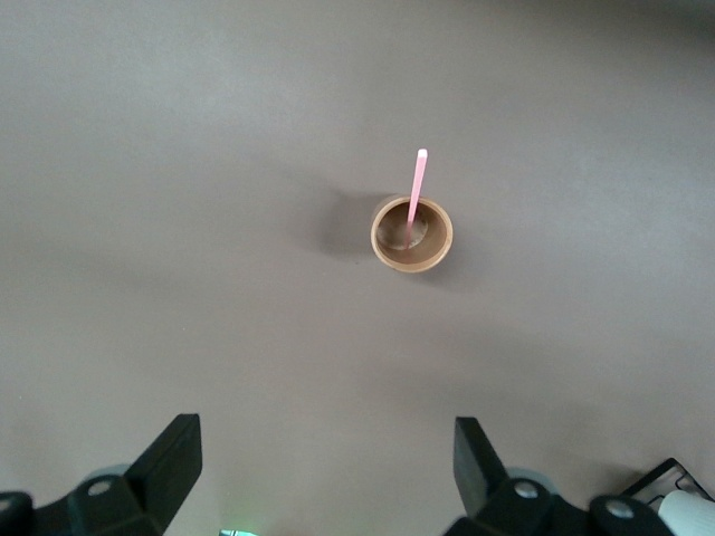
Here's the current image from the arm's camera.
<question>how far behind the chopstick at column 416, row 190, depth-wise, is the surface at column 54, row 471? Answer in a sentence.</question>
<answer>The surface at column 54, row 471 is farther by 242 millimeters.</answer>
